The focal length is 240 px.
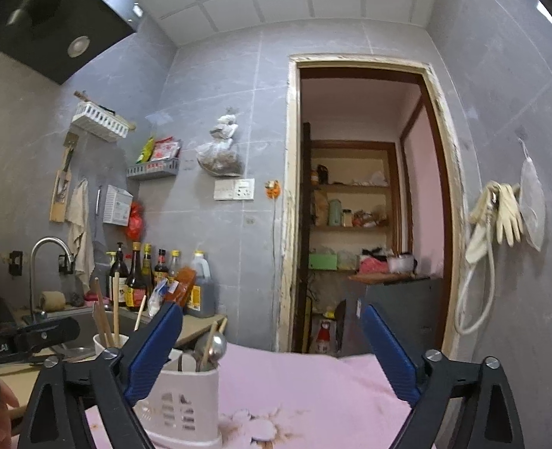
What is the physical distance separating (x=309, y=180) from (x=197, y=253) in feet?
4.151

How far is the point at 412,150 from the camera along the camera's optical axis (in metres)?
1.650

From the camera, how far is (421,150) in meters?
1.457

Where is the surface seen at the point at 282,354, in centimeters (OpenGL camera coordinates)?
(1.6, -31.7, -52.1)

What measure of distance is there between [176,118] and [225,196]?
22.00 inches

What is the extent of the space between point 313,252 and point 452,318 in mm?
1469

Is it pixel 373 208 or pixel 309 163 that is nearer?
pixel 309 163

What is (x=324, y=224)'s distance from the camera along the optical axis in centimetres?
213.6

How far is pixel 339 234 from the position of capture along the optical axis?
7.051 feet

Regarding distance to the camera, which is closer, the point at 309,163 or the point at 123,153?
the point at 123,153

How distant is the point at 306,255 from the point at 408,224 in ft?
3.032

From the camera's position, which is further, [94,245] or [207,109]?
[207,109]

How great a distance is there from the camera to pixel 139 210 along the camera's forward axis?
3.268 feet

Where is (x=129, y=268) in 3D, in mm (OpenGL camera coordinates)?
(-623, -180, -866)

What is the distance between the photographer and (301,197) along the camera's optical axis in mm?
990

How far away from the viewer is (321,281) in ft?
6.897

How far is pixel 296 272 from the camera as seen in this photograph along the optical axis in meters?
0.937

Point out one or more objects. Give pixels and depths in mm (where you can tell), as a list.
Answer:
- hose (491, 257)
- open doorway (365, 211): 2133 mm
- holder (183, 405): 189 mm
